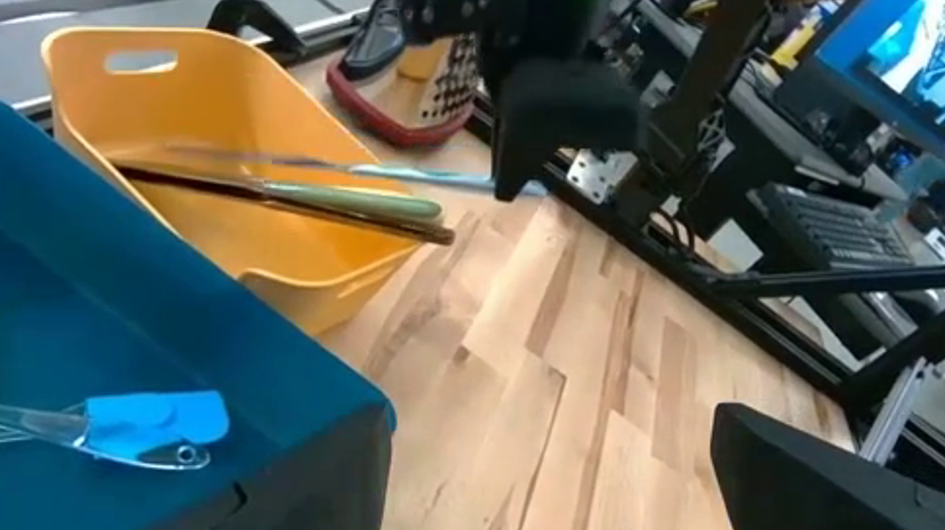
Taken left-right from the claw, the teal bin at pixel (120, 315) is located 20 centimetres left.
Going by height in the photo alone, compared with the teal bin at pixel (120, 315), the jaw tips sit lower.
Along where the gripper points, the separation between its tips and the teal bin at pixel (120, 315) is 21 centimetres.
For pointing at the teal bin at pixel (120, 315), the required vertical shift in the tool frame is down.
